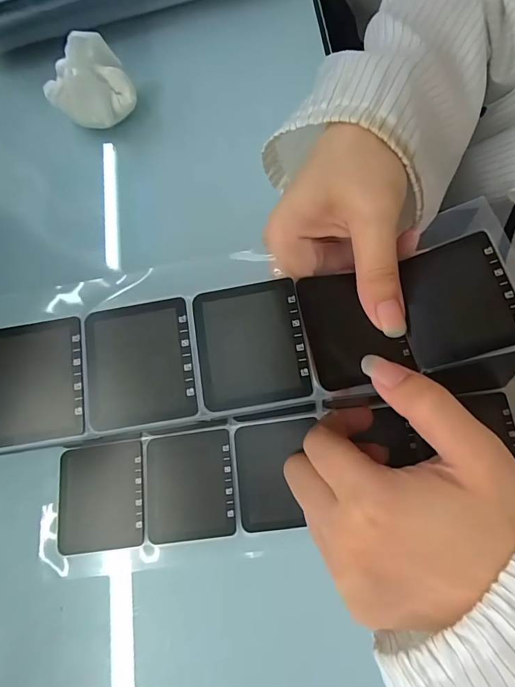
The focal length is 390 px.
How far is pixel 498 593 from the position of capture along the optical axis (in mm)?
149

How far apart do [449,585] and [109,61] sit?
376 millimetres

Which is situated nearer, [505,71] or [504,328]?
[504,328]

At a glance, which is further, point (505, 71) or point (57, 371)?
point (505, 71)

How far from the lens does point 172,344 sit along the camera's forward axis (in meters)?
0.189

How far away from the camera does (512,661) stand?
0.140m

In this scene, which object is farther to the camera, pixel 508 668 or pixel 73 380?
pixel 73 380

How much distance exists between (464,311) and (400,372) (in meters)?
0.045

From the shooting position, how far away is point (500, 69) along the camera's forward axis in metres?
0.251

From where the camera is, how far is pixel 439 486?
15.7 centimetres

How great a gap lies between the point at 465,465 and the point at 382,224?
0.341 ft

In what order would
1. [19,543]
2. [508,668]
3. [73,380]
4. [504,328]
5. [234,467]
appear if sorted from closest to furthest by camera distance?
[508,668], [504,328], [73,380], [234,467], [19,543]

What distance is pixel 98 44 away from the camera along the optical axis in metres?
0.270

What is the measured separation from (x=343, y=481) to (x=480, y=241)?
0.420 ft

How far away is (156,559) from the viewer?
23.2 centimetres

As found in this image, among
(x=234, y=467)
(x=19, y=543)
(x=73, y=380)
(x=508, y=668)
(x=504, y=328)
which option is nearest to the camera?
(x=508, y=668)

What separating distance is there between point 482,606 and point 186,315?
0.543 ft

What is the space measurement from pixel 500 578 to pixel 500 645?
2.0cm

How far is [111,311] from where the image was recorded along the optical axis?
0.635ft

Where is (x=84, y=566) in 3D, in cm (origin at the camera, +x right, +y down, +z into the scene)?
(-9.5, 12.1, 23.9)

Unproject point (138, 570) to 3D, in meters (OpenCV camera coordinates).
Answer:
(-0.064, 0.121, 0.234)

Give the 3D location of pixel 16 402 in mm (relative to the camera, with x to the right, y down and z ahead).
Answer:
(-112, 26, 196)

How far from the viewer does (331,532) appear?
0.176m
